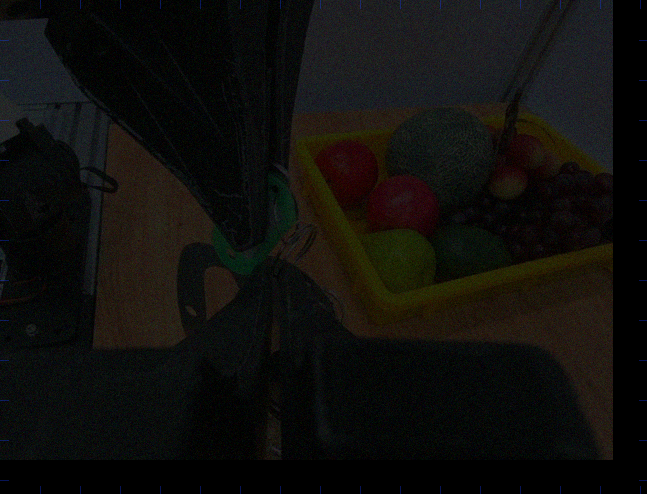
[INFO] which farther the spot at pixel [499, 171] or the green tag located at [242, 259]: The spot at pixel [499, 171]
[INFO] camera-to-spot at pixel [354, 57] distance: 662 mm
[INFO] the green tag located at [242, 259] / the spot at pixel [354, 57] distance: 602 mm
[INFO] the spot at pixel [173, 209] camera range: 479 mm
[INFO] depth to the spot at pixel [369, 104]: 733 mm
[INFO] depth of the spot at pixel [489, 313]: 439 mm
